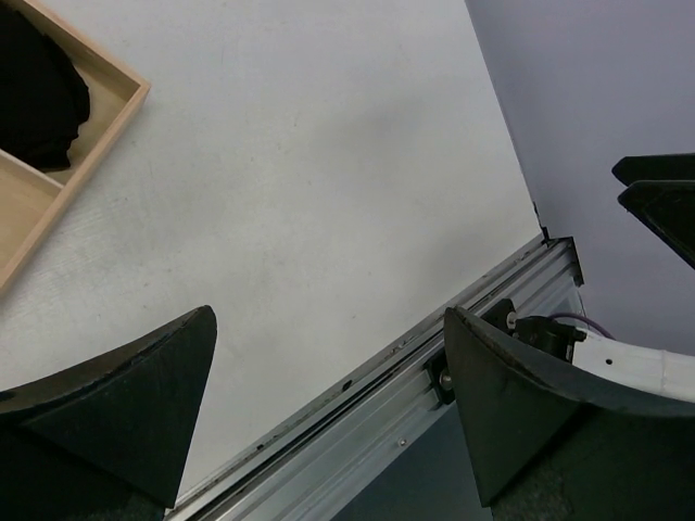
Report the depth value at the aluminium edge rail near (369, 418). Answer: 51.9 cm
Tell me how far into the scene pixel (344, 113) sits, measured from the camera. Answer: 52.9 cm
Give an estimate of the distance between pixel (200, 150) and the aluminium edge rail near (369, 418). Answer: 36.1 cm
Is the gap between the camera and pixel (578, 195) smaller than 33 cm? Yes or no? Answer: No
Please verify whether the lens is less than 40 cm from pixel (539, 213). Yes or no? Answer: No
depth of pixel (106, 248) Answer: 37.5 cm
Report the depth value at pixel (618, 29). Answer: 60.1 cm
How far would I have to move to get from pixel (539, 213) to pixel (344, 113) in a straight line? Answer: 46.9 cm
